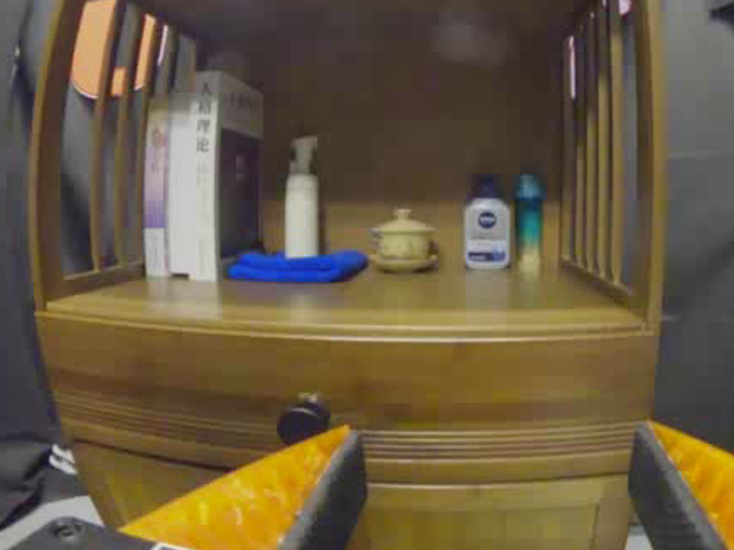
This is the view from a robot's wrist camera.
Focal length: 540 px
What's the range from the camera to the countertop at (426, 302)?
Its depth is about 51.9 cm.
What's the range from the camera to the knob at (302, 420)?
Its depth is about 39.3 cm.
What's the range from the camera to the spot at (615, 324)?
Its depth is about 39.2 cm.
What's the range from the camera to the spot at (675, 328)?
Its depth is about 93.8 cm.
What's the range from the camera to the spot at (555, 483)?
Its depth is about 41.2 cm.
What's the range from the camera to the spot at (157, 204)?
Its depth is about 62.9 cm.
